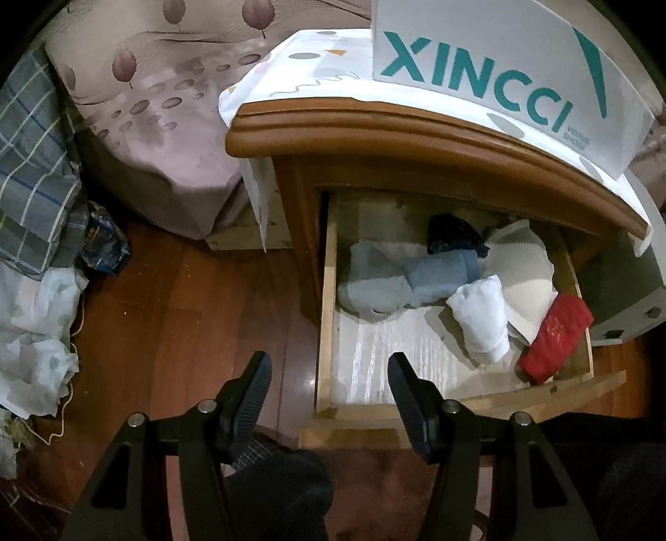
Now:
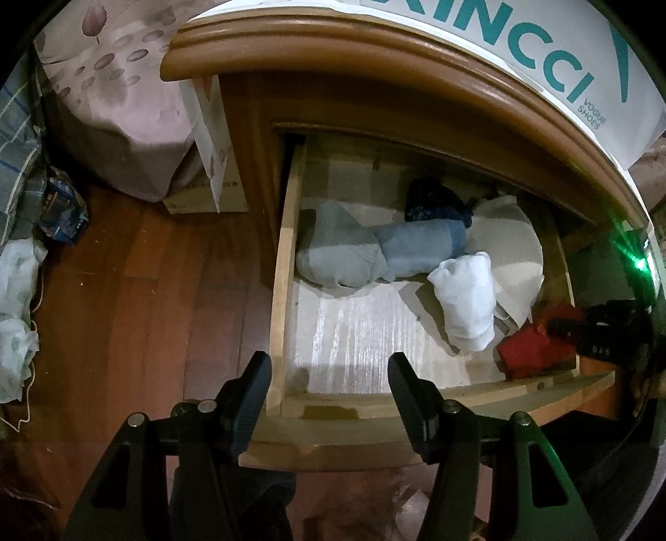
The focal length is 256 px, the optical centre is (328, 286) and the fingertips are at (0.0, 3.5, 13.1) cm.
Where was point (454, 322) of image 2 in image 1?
[471, 339]
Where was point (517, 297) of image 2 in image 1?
[529, 312]
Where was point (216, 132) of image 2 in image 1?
[263, 184]
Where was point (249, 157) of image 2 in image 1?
[295, 210]
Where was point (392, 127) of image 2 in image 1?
[407, 183]
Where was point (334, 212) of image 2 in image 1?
[365, 251]
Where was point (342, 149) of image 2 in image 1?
[370, 194]
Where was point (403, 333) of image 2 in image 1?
[430, 351]
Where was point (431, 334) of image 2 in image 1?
[453, 351]
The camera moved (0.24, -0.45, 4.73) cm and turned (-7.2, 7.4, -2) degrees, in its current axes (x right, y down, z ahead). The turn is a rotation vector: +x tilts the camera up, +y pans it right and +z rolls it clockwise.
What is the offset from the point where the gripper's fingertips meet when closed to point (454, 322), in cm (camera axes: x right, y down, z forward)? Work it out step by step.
In image 1: (471, 339)
Lens distortion: too large to triangulate
Estimated depth ≈ 22.0 cm
Right of the camera ≈ 11.9 cm
Down from the camera ≈ 3.3 cm
From the fingertips = (right, down, depth) − fingertips = (11.9, 3.3, 22.0) − (0.0, 3.5, 13.1) = (11.9, -0.2, 8.9) cm
Would closing now pinch that exact spot? no
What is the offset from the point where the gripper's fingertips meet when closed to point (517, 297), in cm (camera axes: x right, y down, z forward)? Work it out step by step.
In image 1: (529, 312)
Lens distortion: too large to triangulate
Estimated depth ≈ 23.0 cm
Right of the camera ≈ 21.2 cm
Down from the camera ≈ 1.2 cm
From the fingertips = (right, down, depth) − fingertips = (21.2, 1.2, 23.0) − (0.0, 3.5, 13.1) = (21.2, -2.3, 9.9) cm
Would closing now pinch that exact spot? no
